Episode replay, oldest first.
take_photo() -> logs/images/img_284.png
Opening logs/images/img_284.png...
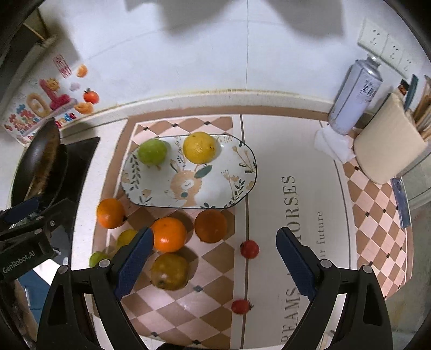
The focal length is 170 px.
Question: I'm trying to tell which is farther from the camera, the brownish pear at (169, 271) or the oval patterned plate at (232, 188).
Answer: The oval patterned plate.

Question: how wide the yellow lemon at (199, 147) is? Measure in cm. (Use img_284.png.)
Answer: ~6.3 cm.

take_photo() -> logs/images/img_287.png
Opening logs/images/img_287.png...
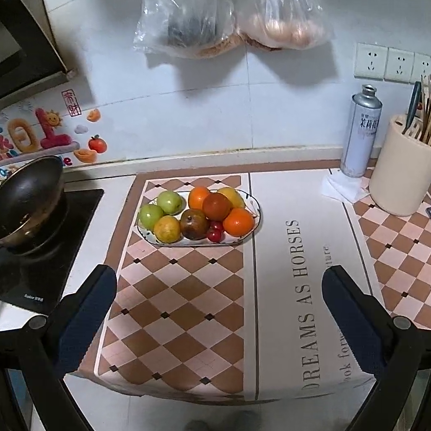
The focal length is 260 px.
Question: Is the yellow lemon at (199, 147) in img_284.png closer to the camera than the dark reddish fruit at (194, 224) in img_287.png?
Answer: Yep.

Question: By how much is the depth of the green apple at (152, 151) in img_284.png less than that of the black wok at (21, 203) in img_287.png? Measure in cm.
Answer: 30.6 cm.

